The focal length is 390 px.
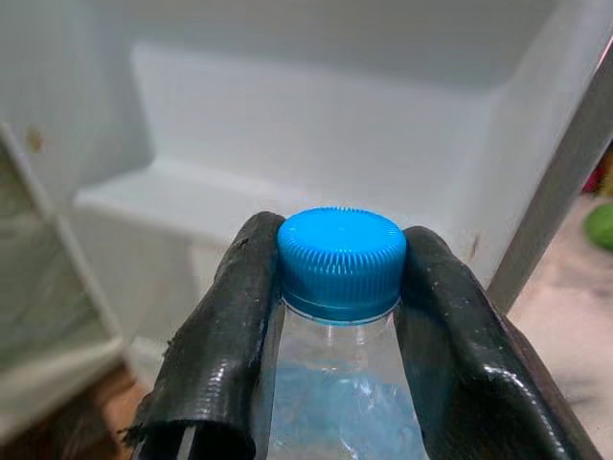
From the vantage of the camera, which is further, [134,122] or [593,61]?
[134,122]

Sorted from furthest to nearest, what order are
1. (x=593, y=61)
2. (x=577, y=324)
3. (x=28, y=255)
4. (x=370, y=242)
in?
(x=577, y=324) → (x=28, y=255) → (x=593, y=61) → (x=370, y=242)

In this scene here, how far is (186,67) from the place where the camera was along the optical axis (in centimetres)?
29.5

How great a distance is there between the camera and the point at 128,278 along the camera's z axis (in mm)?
436

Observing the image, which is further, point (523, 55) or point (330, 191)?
point (330, 191)

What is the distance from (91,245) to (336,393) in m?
0.360

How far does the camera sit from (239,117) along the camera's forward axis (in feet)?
0.996

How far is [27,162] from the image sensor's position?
12.02 inches

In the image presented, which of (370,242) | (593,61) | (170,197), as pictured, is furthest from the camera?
(170,197)

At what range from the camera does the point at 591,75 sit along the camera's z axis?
141 mm

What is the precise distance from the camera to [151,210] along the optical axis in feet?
1.069

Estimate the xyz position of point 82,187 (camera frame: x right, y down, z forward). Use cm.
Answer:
(-20.2, -3.5, 34.4)

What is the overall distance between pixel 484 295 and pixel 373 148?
0.713 feet

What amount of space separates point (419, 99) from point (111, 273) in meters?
0.357

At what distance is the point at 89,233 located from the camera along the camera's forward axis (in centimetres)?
37.2

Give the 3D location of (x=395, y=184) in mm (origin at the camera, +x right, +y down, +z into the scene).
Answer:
(66, -31, 284)

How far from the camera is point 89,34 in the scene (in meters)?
0.300

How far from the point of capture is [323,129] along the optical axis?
0.924 ft

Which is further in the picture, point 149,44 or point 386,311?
point 149,44

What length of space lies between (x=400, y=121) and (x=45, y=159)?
11.23 inches

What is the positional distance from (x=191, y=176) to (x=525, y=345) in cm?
33.4

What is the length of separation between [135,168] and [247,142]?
12.7 centimetres

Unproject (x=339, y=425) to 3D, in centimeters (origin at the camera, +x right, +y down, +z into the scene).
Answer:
(0.9, 5.6, 10.7)
